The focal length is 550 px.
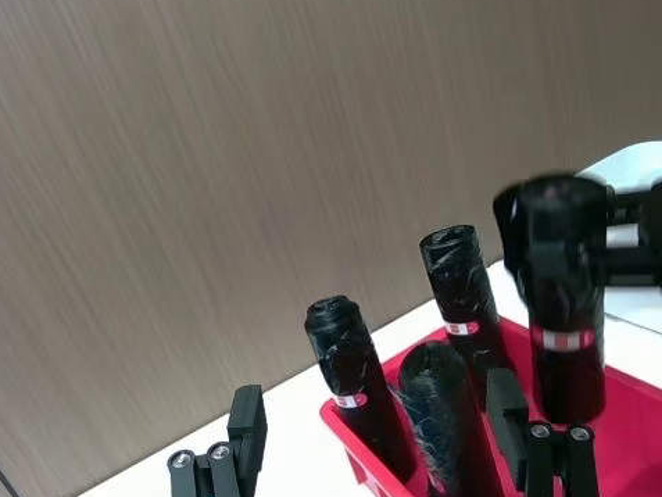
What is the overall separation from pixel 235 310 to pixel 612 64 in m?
0.59

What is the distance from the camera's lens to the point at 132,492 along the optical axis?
537 mm

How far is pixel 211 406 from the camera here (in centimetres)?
59.3

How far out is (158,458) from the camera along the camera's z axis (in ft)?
1.87

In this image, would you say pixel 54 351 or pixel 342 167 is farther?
pixel 342 167

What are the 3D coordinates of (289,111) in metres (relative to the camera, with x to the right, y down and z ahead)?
(-0.042, -0.139, 0.551)

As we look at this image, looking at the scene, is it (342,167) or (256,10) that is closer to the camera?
(256,10)

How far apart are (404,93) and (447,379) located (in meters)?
0.40

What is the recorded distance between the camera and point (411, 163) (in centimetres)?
62.3

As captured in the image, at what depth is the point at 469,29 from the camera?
24.12 inches

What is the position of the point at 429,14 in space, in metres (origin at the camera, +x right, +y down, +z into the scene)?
(0.110, -0.260, 0.588)

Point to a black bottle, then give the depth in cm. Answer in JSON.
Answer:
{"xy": [442, 424], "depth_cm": 28.9}

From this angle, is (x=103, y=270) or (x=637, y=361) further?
(x=103, y=270)

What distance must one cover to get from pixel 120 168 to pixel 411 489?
0.37 meters

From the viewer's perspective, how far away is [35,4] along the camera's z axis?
443 mm

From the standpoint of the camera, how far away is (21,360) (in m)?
0.50

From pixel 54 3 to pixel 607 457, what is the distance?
0.56 metres

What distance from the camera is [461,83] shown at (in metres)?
0.62
